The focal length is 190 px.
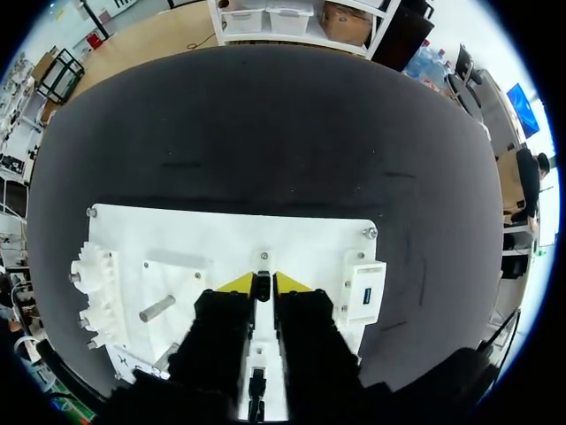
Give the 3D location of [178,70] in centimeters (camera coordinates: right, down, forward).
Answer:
(-12.1, -17.5, 17.0)

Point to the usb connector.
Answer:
[262,287]

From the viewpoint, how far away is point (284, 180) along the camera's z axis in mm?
154

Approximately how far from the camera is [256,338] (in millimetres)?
127

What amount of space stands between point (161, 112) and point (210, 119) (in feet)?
0.22

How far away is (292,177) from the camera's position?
15.4cm

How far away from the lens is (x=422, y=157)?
0.533 feet

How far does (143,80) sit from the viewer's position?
0.552ft

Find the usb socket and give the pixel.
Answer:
(366, 297)

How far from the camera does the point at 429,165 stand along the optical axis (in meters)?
0.16

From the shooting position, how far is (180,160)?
6.06 inches

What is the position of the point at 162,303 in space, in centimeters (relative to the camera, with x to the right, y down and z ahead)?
(-8.1, 7.1, 10.7)

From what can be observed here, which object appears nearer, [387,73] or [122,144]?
[122,144]

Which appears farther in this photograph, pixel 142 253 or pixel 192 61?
pixel 192 61

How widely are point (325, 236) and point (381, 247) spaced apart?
6.2cm

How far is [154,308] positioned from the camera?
0.10m

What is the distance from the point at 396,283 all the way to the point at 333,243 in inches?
3.48

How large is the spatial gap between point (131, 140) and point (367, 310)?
279 mm

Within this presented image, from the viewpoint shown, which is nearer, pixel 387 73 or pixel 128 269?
pixel 128 269
